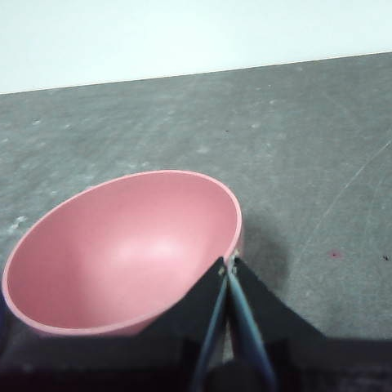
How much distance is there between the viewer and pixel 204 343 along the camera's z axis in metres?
0.080

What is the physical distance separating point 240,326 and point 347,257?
0.204m

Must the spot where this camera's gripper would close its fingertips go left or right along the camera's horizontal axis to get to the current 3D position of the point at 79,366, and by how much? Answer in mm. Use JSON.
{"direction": "left", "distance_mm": 28}

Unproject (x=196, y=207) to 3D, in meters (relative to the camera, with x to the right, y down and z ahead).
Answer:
(0.000, 0.009, 0.266)

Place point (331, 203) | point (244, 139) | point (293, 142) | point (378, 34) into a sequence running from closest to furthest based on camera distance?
point (331, 203), point (293, 142), point (244, 139), point (378, 34)

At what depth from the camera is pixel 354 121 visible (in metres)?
0.453

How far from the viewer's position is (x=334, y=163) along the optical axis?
1.255 ft

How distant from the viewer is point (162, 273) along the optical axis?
0.276 meters

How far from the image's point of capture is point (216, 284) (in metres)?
0.105

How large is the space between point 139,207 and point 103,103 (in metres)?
0.468

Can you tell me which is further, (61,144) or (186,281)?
(61,144)

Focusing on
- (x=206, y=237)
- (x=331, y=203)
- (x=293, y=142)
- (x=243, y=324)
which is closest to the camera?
(x=243, y=324)

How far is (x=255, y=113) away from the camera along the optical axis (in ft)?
1.755

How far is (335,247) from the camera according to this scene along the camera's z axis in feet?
0.938

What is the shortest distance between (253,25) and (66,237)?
58.4 cm

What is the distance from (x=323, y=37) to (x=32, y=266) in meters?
0.649

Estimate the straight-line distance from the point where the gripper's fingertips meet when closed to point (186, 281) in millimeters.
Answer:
133

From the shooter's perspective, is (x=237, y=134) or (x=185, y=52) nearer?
(x=237, y=134)

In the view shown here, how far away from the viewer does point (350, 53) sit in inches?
26.41

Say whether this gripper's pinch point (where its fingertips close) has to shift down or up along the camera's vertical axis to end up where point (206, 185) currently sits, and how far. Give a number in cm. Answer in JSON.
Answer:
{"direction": "up", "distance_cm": 3.3}

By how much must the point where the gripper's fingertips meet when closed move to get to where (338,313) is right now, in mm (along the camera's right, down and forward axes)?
(82, 53, 104)

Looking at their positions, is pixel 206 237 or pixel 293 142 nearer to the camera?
pixel 206 237

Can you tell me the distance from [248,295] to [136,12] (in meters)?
0.741

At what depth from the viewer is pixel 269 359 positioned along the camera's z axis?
0.070 metres

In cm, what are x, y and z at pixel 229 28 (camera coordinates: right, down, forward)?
(6.4, -31.8, 69.7)

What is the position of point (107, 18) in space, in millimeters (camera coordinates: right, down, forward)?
(-172, -348, 741)

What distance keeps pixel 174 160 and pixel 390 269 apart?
0.930 feet
